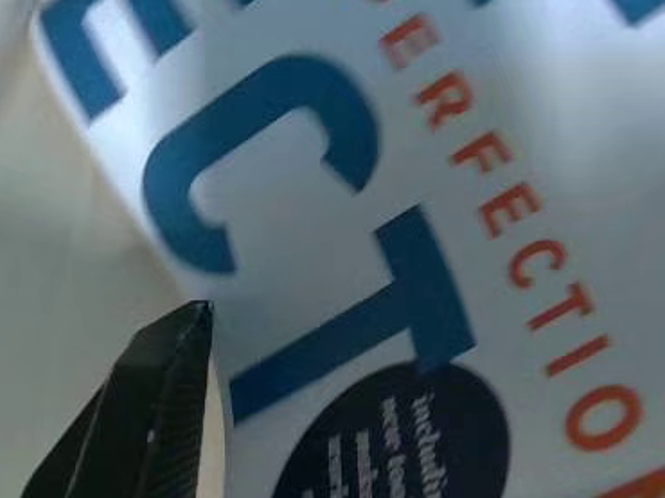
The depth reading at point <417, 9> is 102 mm.
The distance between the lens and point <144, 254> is 119 mm.
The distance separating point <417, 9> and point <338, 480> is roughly 64 mm.
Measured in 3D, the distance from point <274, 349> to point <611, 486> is 50 mm.
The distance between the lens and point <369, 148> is 102 mm.
